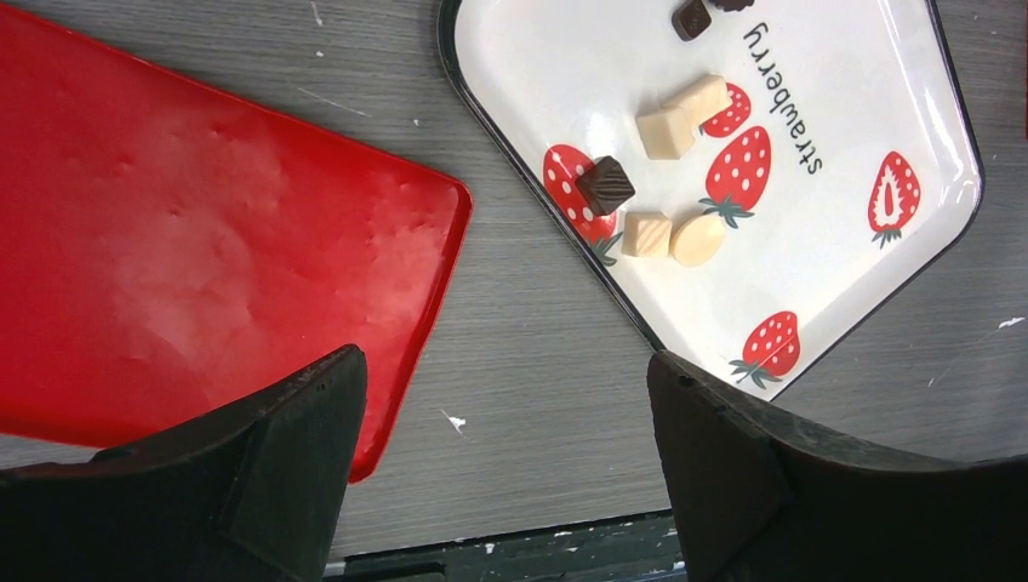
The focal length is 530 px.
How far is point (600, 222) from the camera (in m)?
0.321
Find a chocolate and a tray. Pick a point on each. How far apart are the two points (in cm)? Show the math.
Chocolate: pixel (605, 187), depth ≈ 30.0 cm
Tray: pixel (565, 66), depth ≈ 28.6 cm
Offset in the image plane ≈ 6.8 cm
Depth offset = 30.0 − 28.6 = 1.4 cm
Distance = √(offset in the image plane² + depth offset²) = √(6.8² + 1.4²) = 6.9 cm
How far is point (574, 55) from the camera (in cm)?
28.6
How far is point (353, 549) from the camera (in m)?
0.358
